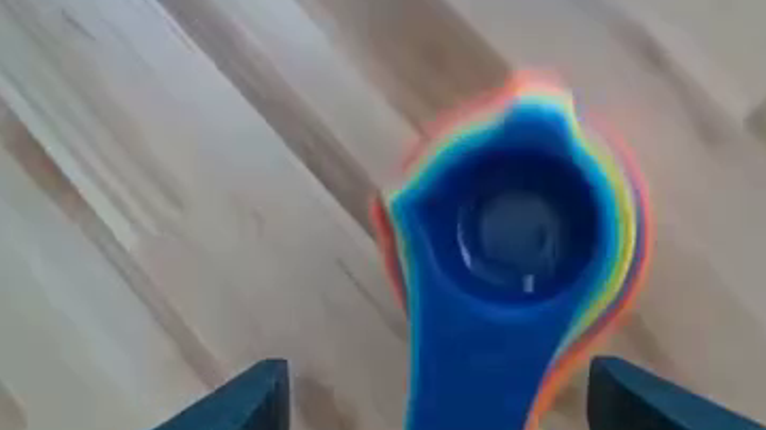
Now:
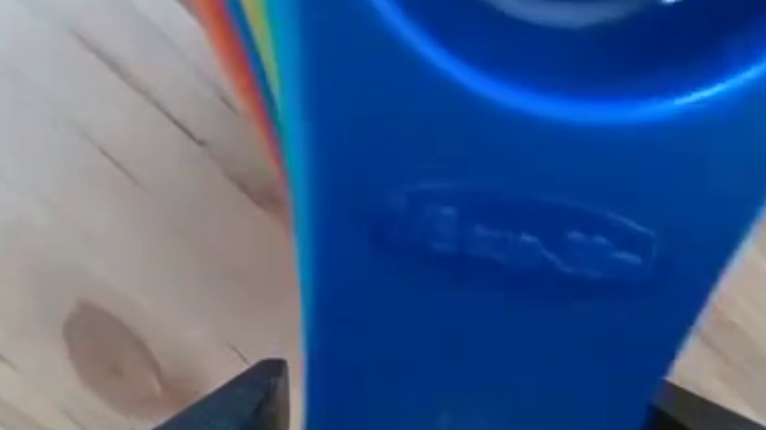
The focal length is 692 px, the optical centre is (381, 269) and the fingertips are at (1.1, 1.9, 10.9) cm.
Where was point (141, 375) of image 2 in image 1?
[329, 417]
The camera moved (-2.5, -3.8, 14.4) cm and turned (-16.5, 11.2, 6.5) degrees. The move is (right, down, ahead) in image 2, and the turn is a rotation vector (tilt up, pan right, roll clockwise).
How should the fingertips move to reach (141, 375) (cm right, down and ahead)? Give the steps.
In image 1: (329, 417)
Lens distortion: small
Without the rotation = (329, 417) rotated by (16.5, -11.2, -6.5) degrees = (197, 230)
Shift in y = 230 - 375 = -145 px
Pixels from centre = 230 - 269 = -39 px
Depth = (focal length · move down - pixels from centre · move ahead) / shift = (692 · (-3.8) - (-39) · 14.4) / (-145) = (-2629.6 - (-561.6)) / (-145) = -2068 / (-145) = 14.3 cm
Right of the camera = (x - centre x) · depth / focal length = (141 - 381) · 14.3 / 692 = -5.0 cm
Down from the camera = (y - centre y) · depth / focal length = (375 - 269) · 14.3 / 692 = 2.2 cm
From the fingertips = (right, down, depth) - fingertips = (-5.0, 2.2, 14.3) - (1.1, 1.9, 10.9) = (-6.1, 0.3, 3.4) cm
Between the fingers? no
